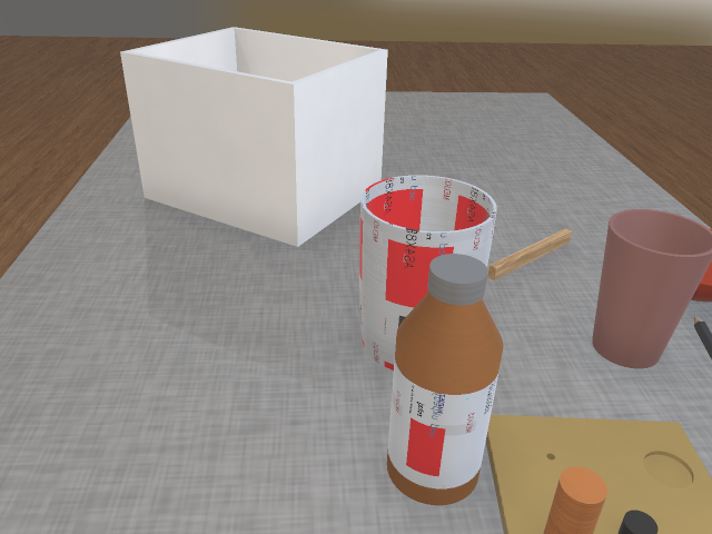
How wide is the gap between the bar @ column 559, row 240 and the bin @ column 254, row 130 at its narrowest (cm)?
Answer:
19 cm
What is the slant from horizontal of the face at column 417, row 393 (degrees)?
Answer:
90 deg
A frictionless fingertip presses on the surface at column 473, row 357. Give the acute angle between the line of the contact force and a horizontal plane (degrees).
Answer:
29 deg
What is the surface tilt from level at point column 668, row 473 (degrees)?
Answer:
0 deg
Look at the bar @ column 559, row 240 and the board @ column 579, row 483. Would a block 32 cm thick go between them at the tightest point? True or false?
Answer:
false
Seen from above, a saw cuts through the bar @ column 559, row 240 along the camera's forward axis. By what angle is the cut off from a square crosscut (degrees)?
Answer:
40 deg
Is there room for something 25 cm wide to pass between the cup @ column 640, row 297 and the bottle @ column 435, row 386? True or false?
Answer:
false
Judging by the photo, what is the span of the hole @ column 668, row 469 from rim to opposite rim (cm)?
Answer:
3 cm
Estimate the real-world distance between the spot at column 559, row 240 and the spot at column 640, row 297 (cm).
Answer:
20 cm
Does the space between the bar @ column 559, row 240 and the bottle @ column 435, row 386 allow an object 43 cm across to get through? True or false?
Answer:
false
